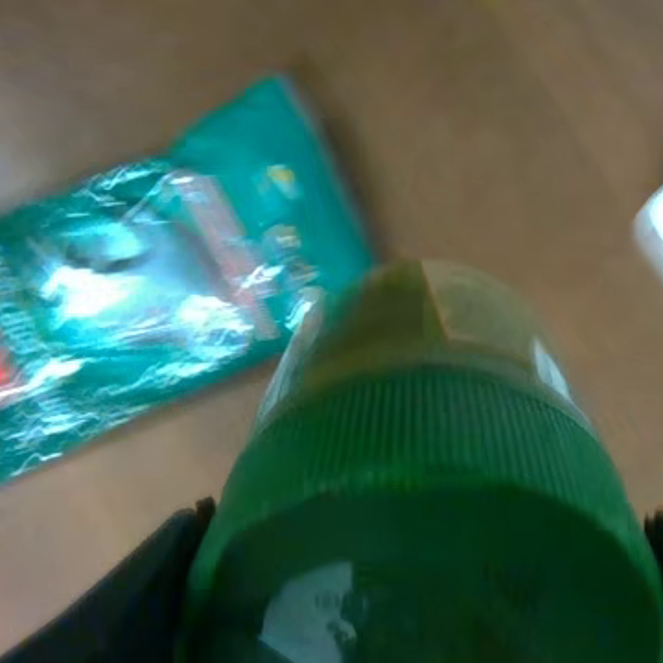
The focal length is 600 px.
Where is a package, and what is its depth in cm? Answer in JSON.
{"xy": [23, 332], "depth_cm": 33.0}
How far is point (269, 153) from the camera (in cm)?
31.7
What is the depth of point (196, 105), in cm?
36.3
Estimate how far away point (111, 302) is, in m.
0.324
